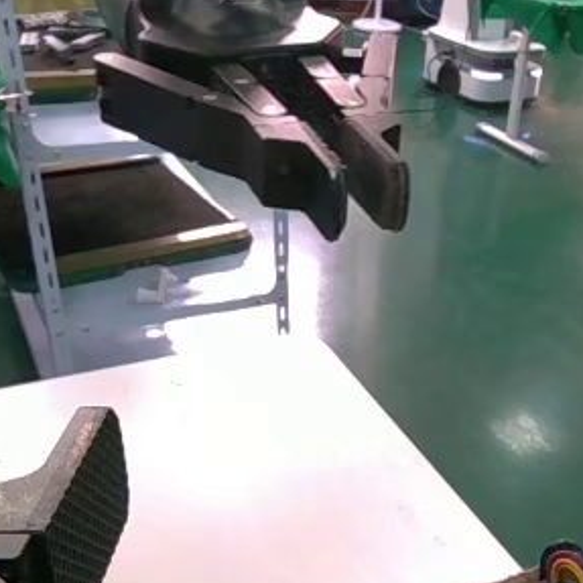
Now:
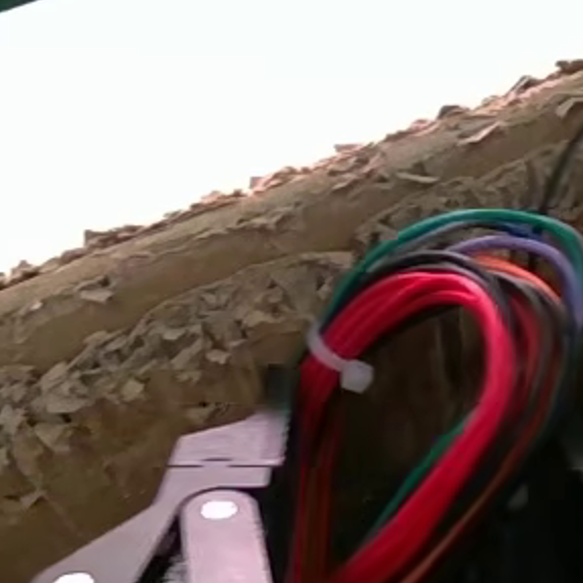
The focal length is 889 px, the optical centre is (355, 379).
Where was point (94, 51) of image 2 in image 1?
[44, 440]
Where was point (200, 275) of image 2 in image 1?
out of view
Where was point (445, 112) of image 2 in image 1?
out of view
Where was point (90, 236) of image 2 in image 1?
out of view
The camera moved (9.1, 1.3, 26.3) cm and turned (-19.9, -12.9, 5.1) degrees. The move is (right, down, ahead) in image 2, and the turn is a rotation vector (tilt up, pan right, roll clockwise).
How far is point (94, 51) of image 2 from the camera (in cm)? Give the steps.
Match in image 1: (44, 440)
Lens distortion: small
With the camera's turn undone = (44, 440) rotated by (19.9, 12.9, -5.1) degrees = (243, 147)
Parallax in x = 243 - 94 = 149 px
Pixels from centre = 243 - 355 = -112 px
Depth = (focal length * move right - pixels from centre * move ahead) / parallax = (889 * 9.1 - (-112) * 26.3) / 149 = (8089.9 - (-2945.6)) / 149 = 11035.5 / 149 = 74.1 cm
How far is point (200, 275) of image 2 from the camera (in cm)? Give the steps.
Match in image 1: out of view, so can't triangulate
Estimated depth ≈ 15.8 cm
